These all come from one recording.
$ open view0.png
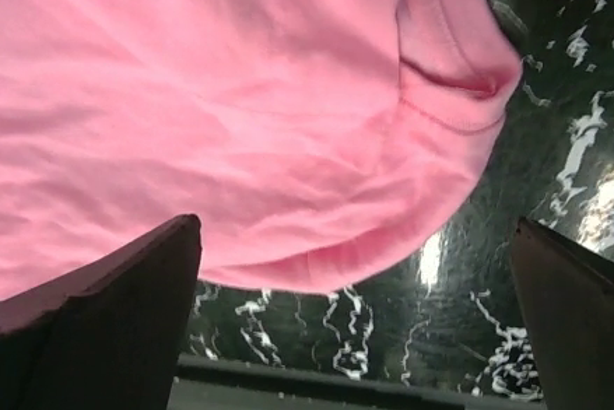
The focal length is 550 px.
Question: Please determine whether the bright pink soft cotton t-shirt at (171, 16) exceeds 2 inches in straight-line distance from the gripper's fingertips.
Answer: yep

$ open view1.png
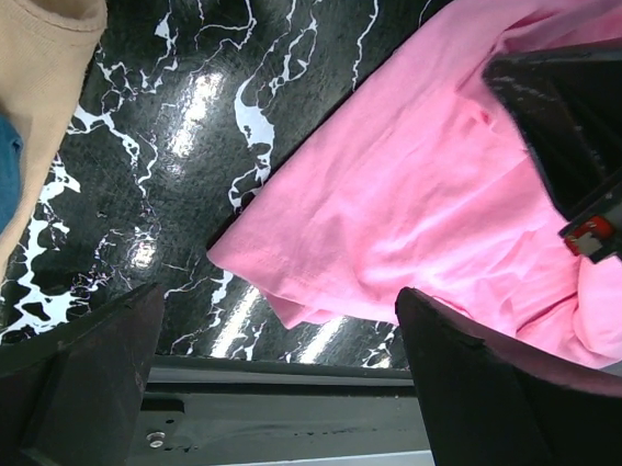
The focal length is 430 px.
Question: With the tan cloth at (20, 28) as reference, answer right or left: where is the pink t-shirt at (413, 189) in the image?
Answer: right

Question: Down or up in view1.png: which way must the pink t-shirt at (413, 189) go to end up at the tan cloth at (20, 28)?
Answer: up

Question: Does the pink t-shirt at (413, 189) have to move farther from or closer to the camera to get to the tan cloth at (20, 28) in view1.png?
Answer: closer

